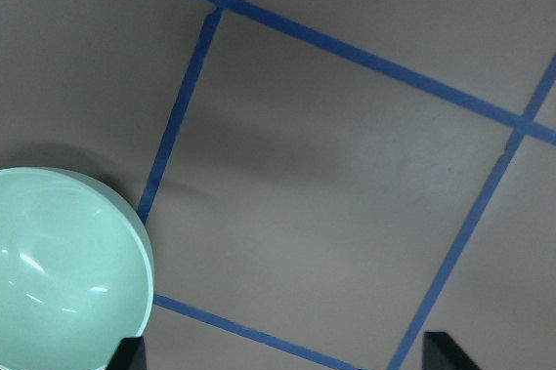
Teleop check — nudging the hand 100 mm forward, would it still be short of the green bowl at (42,267)?
A: No
B: Yes
B: Yes
Does reaching the green bowl at (42,267) mean moving the hand left or right?
A: left
B: right
A: left
